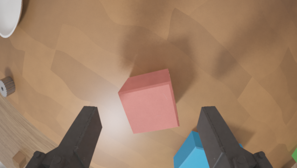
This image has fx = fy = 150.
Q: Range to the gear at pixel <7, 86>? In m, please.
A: 0.150 m
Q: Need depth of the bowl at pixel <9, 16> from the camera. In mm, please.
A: 125 mm
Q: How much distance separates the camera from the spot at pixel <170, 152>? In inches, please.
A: 7.0 in
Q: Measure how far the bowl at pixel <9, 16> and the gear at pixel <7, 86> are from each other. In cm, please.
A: 10.7 cm
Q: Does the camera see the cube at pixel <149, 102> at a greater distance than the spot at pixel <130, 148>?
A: nope
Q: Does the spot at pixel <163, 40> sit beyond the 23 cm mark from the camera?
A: nope
